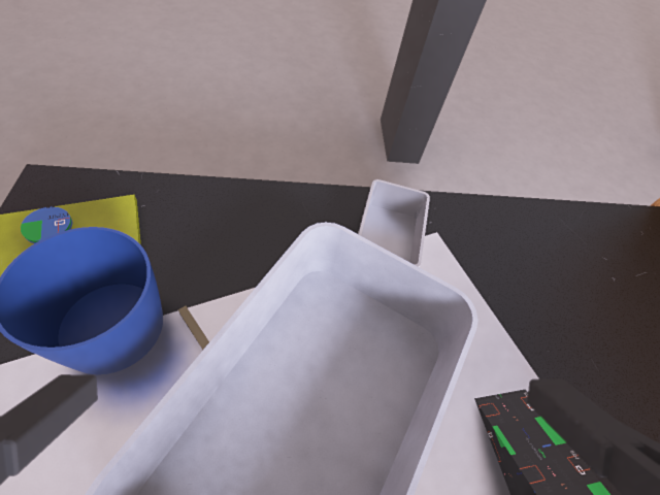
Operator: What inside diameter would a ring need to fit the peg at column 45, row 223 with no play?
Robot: 0.047m
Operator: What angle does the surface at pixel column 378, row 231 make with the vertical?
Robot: 90 degrees
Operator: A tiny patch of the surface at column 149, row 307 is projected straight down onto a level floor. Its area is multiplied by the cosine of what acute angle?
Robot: 85 degrees
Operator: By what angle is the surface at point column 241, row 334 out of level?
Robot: 90 degrees
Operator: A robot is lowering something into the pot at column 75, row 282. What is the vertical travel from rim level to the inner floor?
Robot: 0.081m
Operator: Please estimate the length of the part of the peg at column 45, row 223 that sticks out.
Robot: 0.006m
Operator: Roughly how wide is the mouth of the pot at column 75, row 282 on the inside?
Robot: 0.105m
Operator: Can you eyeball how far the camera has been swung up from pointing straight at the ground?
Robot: 36 degrees
